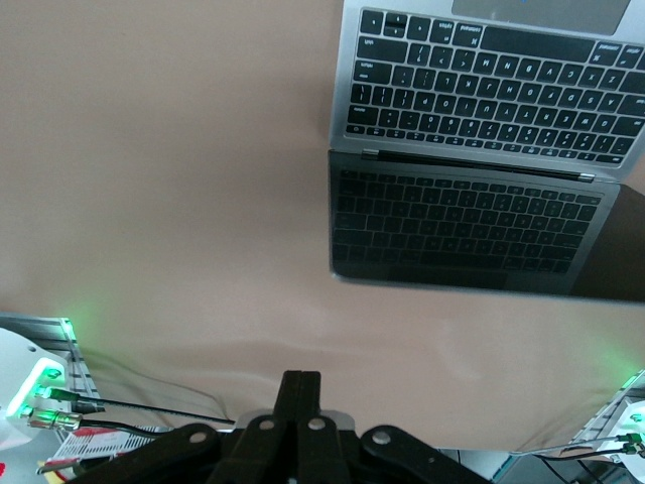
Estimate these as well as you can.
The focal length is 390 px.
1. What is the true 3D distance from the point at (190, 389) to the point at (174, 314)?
About 163 mm.
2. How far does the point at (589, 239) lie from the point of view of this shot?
About 279 mm.
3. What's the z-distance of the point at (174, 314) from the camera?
About 503 mm.
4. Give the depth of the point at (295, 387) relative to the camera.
About 144 mm.
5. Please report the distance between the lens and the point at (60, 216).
About 418 mm.
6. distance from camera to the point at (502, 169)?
About 383 mm.
